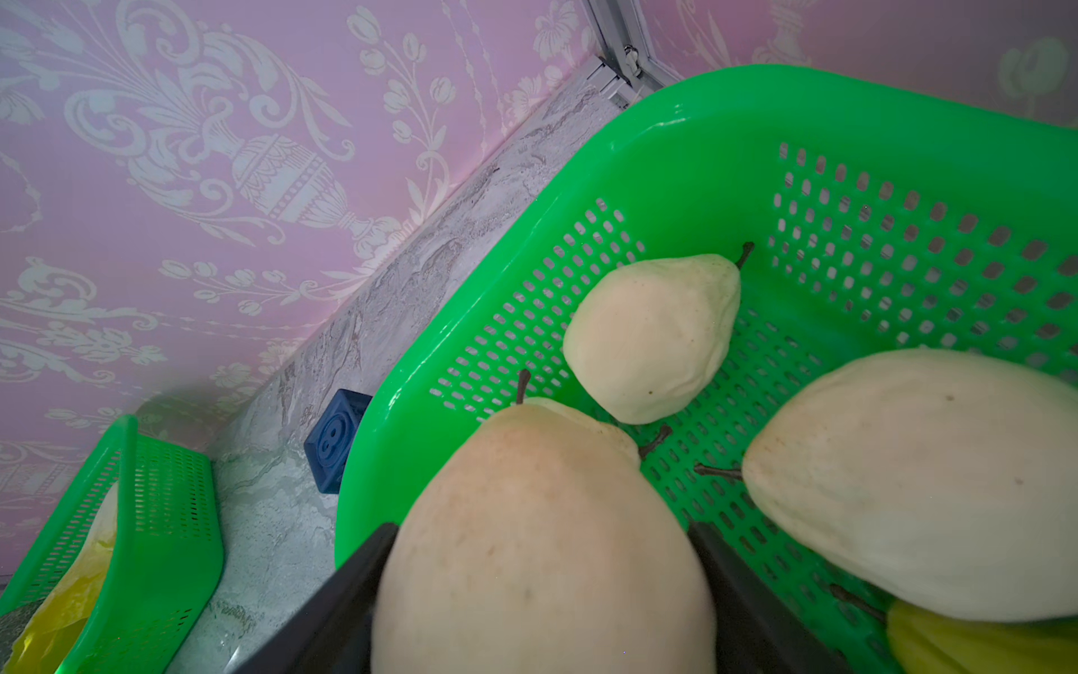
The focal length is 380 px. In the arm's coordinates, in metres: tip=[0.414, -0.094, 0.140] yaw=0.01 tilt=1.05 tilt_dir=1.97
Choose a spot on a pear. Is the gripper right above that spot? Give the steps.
Pear: at (653, 321)
Where the gripper would land: (542, 546)
Error right in the image ~ 0.022 m
Error up in the image ~ 0.075 m
Image right, in the arm's axes = (cos(yaw), sin(yaw)) = (cos(0.01), sin(0.01)) = (1.000, 0.010)
Image up, in the arm's axes = (-sin(yaw), cos(yaw)) = (-0.010, 1.000)
Move = error right * image right + error up * image up = 0.022 * (1.000, 0.010) + 0.075 * (-0.010, 1.000) = (0.021, 0.075) m
Goal = tip + move = (0.414, -0.094) + (0.021, 0.075) = (0.435, -0.019) m
Distance to move = sqrt(0.021**2 + 0.075**2) = 0.078 m
Lined up (within 0.02 m)? 0.078 >= 0.02, so no
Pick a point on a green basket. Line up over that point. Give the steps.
Green basket: at (904, 202)
Where the gripper would land: (542, 546)
Error right in the image ~ 0.105 m
Error up in the image ~ 0.089 m
Image right, in the arm's axes = (cos(yaw), sin(yaw)) = (cos(0.01), sin(0.01)) = (1.000, 0.010)
Image up, in the arm's axes = (-sin(yaw), cos(yaw)) = (-0.010, 1.000)
Move = error right * image right + error up * image up = 0.105 * (1.000, 0.010) + 0.089 * (-0.010, 1.000) = (0.104, 0.090) m
Goal = tip + move = (0.414, -0.094) + (0.104, 0.090) = (0.518, -0.004) m
Distance to move = sqrt(0.104**2 + 0.090**2) = 0.138 m
Lined up already (within 0.02 m)? 0.138 >= 0.02, so no
